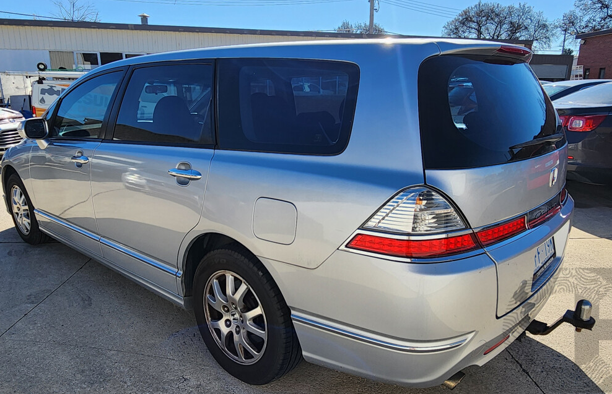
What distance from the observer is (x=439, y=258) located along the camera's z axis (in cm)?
167

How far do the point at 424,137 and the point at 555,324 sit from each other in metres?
1.37

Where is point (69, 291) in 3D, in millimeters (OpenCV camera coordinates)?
(-1941, 771, 3495)

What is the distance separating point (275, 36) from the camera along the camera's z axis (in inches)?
847

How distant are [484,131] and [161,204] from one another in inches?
70.0

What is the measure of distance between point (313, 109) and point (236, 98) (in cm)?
50

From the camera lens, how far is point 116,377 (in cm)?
243

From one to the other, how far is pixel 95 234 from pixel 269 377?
189 cm

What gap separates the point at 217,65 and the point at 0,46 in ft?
71.9

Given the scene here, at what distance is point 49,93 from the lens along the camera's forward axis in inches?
470

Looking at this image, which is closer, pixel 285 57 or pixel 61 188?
pixel 285 57

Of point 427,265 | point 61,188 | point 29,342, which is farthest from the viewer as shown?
point 61,188

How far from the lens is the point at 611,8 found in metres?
48.4

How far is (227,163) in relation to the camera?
222cm

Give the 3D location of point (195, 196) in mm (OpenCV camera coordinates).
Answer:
(-596, -3, 2334)

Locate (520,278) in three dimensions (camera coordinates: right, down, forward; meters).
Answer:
(0.93, 0.36, 1.93)

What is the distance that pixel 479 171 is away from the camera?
68.9 inches

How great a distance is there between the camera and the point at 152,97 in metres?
2.90

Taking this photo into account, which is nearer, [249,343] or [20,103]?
[249,343]

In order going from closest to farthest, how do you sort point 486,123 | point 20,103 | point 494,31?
point 486,123, point 20,103, point 494,31

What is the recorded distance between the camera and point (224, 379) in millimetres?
2442

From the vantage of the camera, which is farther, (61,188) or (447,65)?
(61,188)

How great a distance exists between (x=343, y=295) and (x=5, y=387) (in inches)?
78.5
